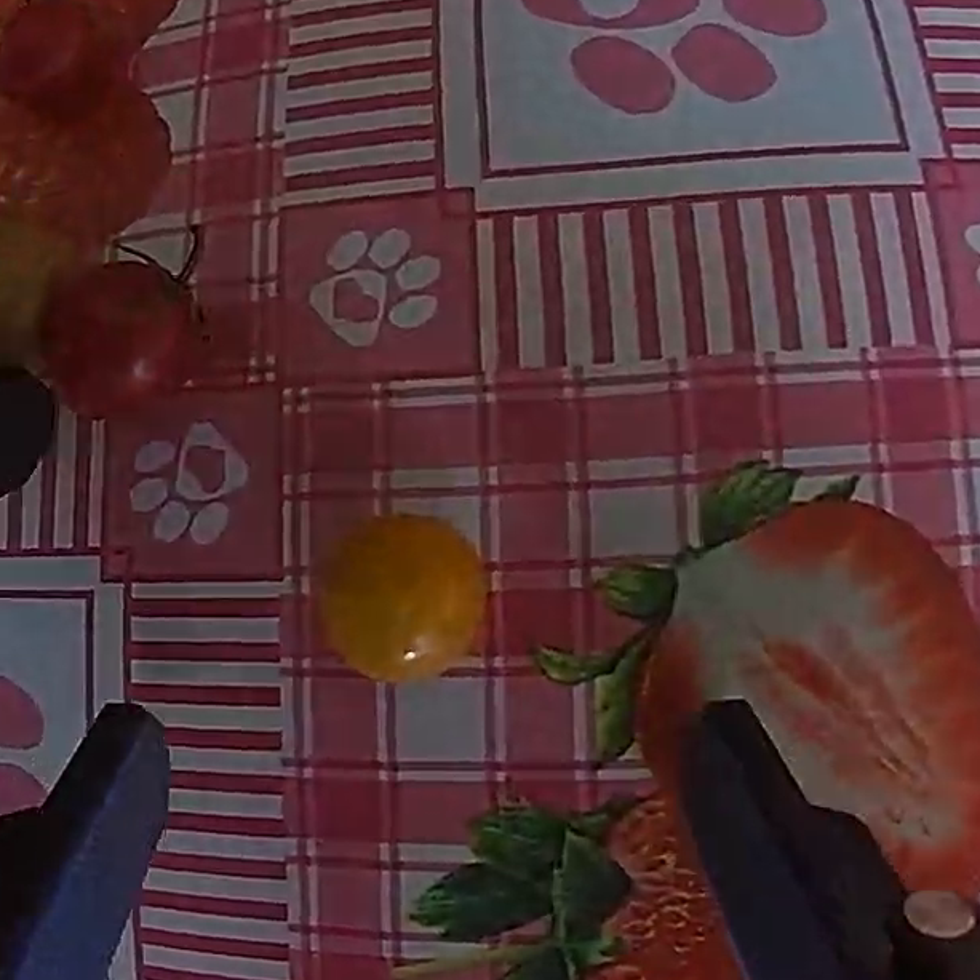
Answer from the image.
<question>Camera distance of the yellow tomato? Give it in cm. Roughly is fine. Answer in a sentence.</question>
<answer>Seen from the camera, the yellow tomato lies at a depth of 12 cm.</answer>
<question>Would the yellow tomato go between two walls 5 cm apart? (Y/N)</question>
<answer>Y</answer>
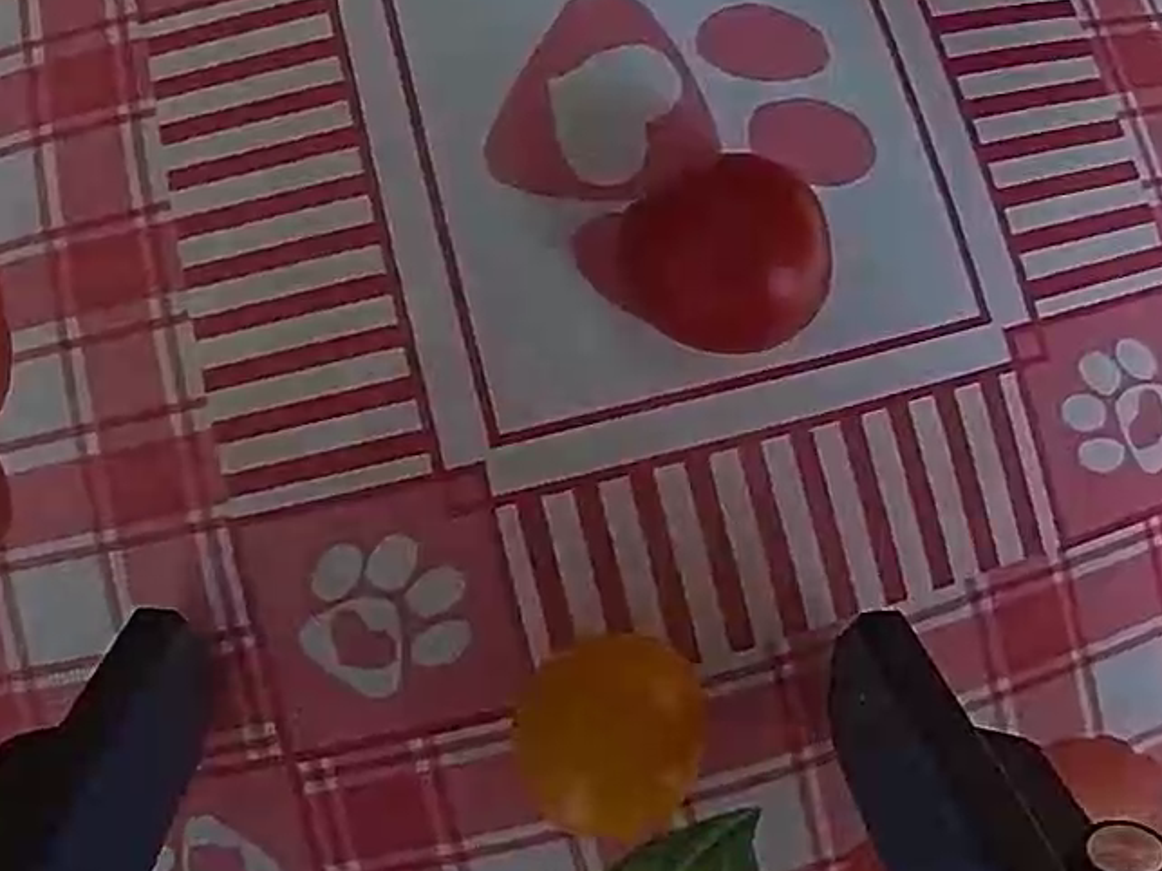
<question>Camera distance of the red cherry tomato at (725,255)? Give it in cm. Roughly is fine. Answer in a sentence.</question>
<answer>Seen from the camera, the red cherry tomato at (725,255) lies at a depth of 12 cm.</answer>
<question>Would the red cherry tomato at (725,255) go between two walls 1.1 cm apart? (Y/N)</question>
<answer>N</answer>
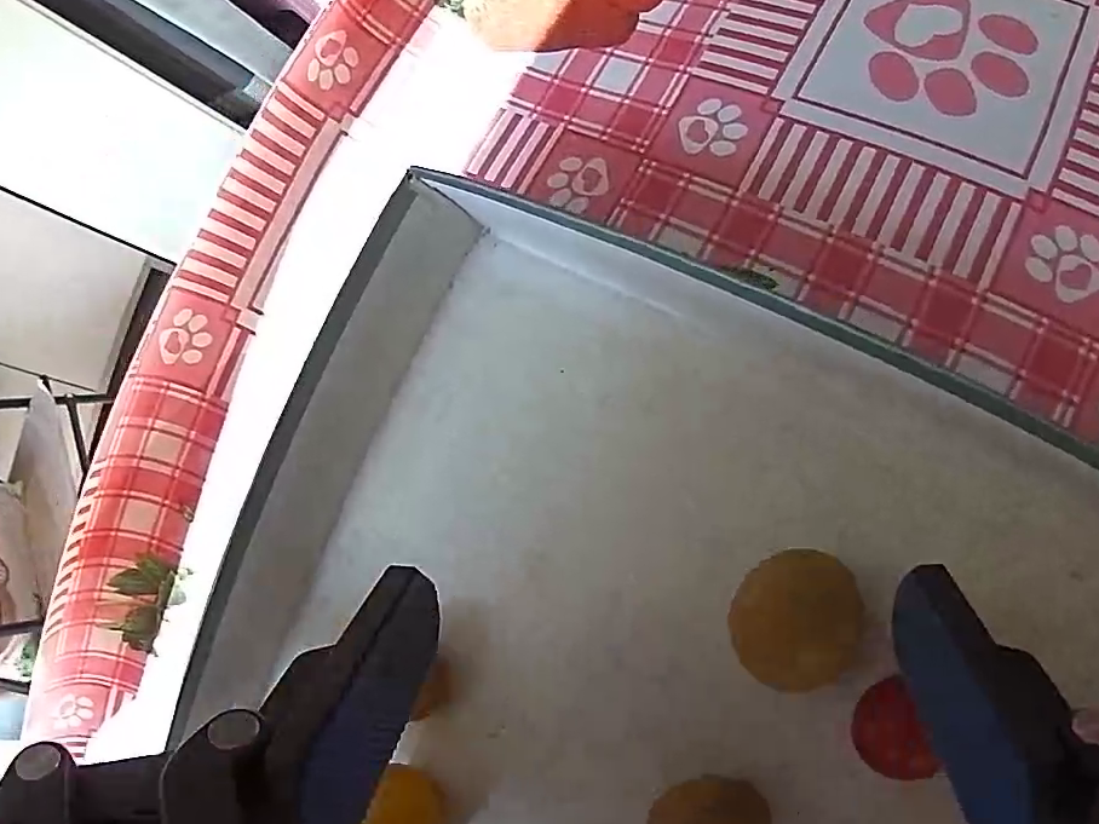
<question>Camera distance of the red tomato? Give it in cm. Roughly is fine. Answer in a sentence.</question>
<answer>Seen from the camera, the red tomato lies at a depth of 12 cm.</answer>
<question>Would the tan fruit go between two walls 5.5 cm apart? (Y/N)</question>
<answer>Y</answer>
